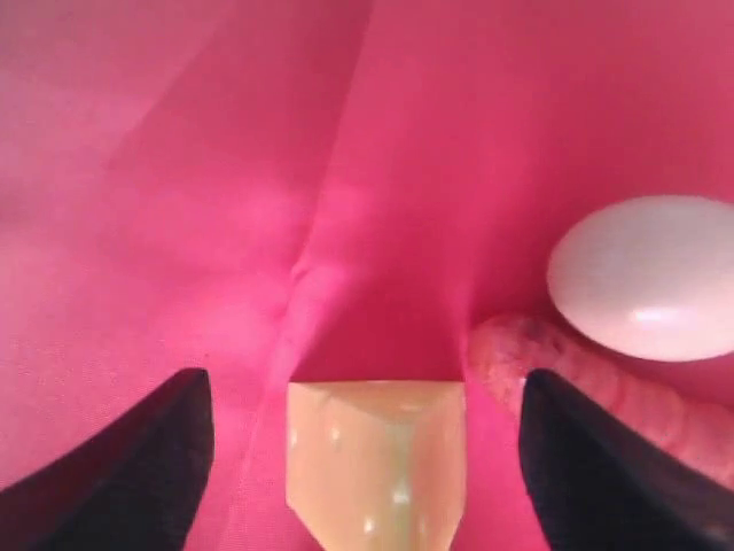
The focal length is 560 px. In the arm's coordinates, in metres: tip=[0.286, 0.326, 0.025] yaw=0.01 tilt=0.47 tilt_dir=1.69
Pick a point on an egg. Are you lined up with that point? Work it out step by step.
Egg: pixel (640, 274)
Going straight down, the gripper lands at: (372, 412)
Offset right in the picture ≈ 0.062 m
Offset up in the picture ≈ 0.031 m
Picture right, in the arm's axes = (cos(yaw), sin(yaw)) = (cos(0.01), sin(0.01)) = (1.000, 0.010)
Picture up, in the arm's axes = (-sin(yaw), cos(yaw)) = (-0.010, 1.000)
Move = offset right × picture right + offset up × picture up = 0.062 × (1.000, 0.010) + 0.031 × (-0.010, 1.000) = (0.062, 0.032) m
New position = tip + move = (0.286, 0.326) + (0.062, 0.032) = (0.348, 0.358) m
Distance to move = √(0.062² + 0.032²) = 0.070 m
Lined up (within 0.02 m)? 0.070 ≥ 0.02, so no
